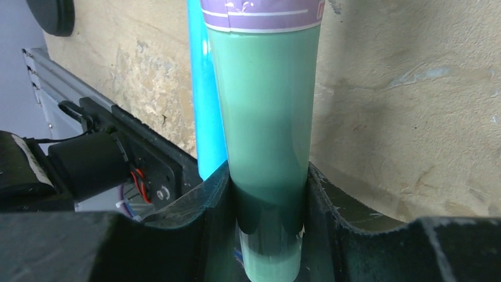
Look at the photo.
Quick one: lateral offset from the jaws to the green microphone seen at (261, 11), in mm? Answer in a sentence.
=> The lateral shift required before the jaws line up with the green microphone seen at (261, 11) is 1mm left.
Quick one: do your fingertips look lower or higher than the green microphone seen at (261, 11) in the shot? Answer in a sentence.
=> The fingertips are lower in the shot.
